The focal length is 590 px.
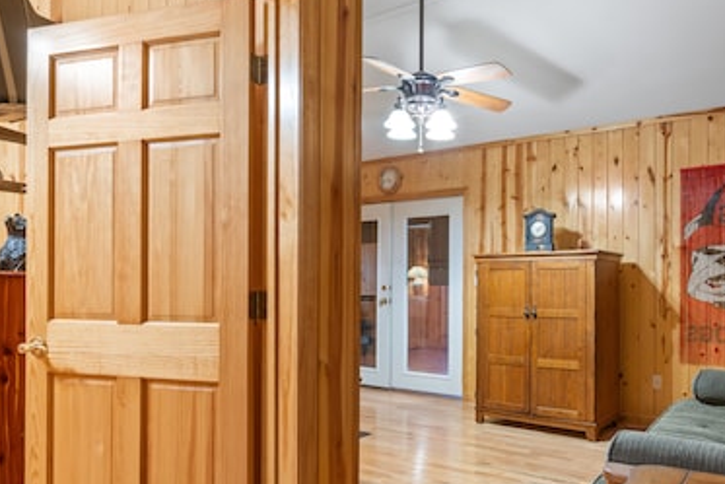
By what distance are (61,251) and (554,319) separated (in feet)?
11.3

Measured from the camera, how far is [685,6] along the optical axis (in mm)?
3412

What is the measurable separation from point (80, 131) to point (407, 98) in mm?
1612

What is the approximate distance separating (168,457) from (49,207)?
3.18 feet

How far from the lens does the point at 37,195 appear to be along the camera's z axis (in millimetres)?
2271

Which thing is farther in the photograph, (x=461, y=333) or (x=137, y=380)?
(x=461, y=333)

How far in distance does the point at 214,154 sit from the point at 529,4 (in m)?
2.50

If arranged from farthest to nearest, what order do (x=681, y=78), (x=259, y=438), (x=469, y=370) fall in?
(x=469, y=370)
(x=681, y=78)
(x=259, y=438)

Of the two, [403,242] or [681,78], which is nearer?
[681,78]

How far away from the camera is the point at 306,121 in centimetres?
185

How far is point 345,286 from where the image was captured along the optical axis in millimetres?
1958

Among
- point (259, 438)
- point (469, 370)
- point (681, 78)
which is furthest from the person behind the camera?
point (469, 370)

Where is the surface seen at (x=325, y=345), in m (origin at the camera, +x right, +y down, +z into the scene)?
(-0.11, 0.33, 1.87)

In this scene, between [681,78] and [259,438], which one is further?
[681,78]

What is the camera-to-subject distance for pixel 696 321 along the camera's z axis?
4277 mm

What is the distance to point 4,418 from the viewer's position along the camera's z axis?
239cm

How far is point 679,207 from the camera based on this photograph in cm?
444

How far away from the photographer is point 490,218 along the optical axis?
5.58m

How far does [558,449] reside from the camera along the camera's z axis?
3906 millimetres

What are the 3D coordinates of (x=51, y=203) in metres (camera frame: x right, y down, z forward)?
(-1.06, -0.12, 2.25)

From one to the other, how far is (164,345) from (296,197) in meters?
0.66

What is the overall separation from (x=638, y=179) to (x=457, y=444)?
8.52 feet

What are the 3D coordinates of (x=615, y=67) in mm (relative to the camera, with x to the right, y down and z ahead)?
(1802, -1234, 4122)
